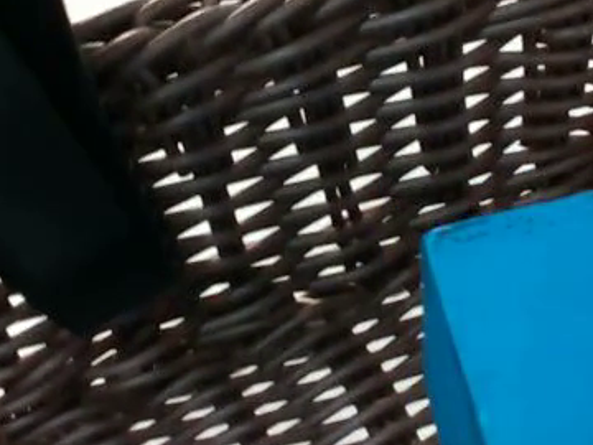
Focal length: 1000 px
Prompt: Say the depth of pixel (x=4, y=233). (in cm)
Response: Approximately 16.9 cm.

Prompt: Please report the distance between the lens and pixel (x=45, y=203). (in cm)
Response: Approximately 17.0 cm.

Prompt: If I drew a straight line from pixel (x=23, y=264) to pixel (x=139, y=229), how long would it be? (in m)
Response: Approximately 0.021 m.

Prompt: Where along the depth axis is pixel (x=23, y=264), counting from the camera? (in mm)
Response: Approximately 173 mm.

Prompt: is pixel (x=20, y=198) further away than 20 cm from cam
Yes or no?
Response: No.

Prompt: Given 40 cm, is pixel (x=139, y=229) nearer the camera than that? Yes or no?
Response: Yes.

